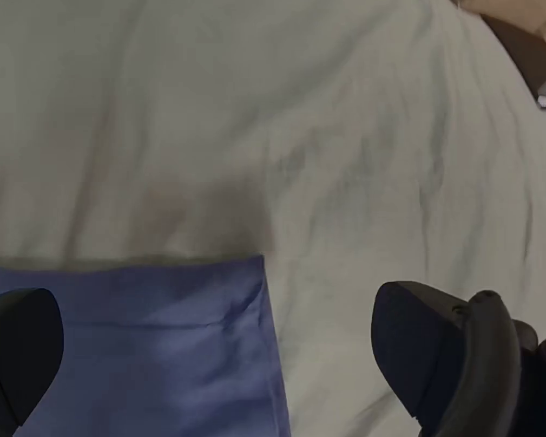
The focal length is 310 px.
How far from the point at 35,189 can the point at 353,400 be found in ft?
0.703

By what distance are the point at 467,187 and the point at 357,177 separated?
10.6 cm

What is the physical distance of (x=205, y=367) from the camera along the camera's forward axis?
0.468ft

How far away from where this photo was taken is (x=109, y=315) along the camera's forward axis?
0.135m

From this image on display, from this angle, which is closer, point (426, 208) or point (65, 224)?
point (65, 224)

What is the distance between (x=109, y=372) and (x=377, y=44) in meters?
0.297

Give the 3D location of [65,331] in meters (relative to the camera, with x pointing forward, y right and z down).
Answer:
(0.126, -0.098, 0.063)

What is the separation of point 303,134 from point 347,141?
0.031 metres

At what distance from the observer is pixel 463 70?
0.257 m

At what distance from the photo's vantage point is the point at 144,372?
13.4 cm

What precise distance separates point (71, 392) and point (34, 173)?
12.2 centimetres

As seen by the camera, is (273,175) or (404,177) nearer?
(273,175)

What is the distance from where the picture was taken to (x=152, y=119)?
0.531ft

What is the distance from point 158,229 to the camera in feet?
0.495

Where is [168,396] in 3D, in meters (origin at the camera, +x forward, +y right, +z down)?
(0.134, -0.046, 0.091)

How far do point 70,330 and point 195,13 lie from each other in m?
0.226

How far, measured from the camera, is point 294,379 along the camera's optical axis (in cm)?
15.4

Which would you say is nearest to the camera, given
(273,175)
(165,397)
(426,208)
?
(165,397)

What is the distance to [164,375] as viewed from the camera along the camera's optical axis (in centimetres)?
13.6

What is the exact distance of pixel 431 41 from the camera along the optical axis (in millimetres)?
253

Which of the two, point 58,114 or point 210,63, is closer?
point 58,114

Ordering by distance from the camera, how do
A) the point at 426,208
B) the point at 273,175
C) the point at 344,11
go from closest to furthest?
the point at 273,175, the point at 426,208, the point at 344,11

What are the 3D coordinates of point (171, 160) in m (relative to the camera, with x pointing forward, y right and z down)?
(0.160, -0.055, -0.031)
